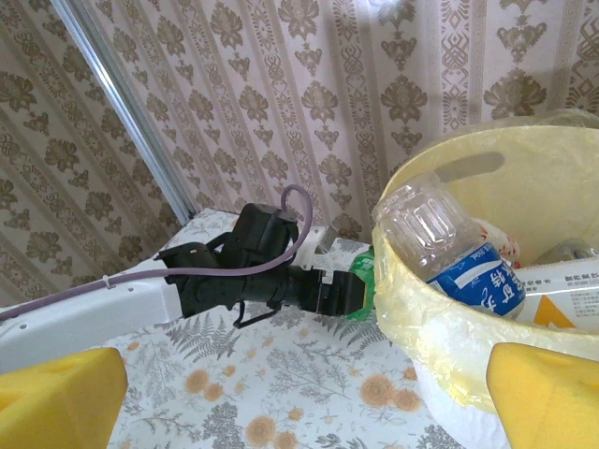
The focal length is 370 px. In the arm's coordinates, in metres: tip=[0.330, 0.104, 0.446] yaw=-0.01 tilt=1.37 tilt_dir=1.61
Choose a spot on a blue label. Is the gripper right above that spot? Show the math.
Blue label: pixel (481, 281)
Where the gripper would land: below the picture
Error right in the picture ~ 0.098 m
Error up in the picture ~ 0.128 m
Picture right, in the arm's axes = (cos(yaw), sin(yaw)) = (cos(-0.01), sin(-0.01)) = (1.000, -0.010)
Picture up, in the arm's axes = (-sin(yaw), cos(yaw)) = (0.010, 1.000)
Move = error right * picture right + error up * picture up = 0.098 * (1.000, -0.010) + 0.128 * (0.010, 1.000) = (0.099, 0.127) m
New position = tip + move = (0.330, 0.104) + (0.099, 0.127) = (0.429, 0.231) m
Distance to move = sqrt(0.099**2 + 0.127**2) = 0.161 m
Lined up (within 0.02 m)? 0.161 >= 0.02, so no
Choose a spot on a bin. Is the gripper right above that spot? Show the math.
Bin: pixel (527, 180)
Where the gripper would land: below the picture
Error right in the picture ~ 0.222 m
Error up in the picture ~ 0.310 m
Picture right, in the arm's axes = (cos(yaw), sin(yaw)) = (cos(-0.01), sin(-0.01)) = (1.000, -0.010)
Picture up, in the arm's axes = (-sin(yaw), cos(yaw)) = (0.010, 1.000)
Move = error right * picture right + error up * picture up = 0.222 * (1.000, -0.010) + 0.310 * (0.010, 1.000) = (0.225, 0.308) m
New position = tip + move = (0.330, 0.104) + (0.225, 0.308) = (0.555, 0.412) m
Distance to move = sqrt(0.225**2 + 0.308**2) = 0.381 m
Lined up (within 0.02 m)? 0.381 >= 0.02, so no
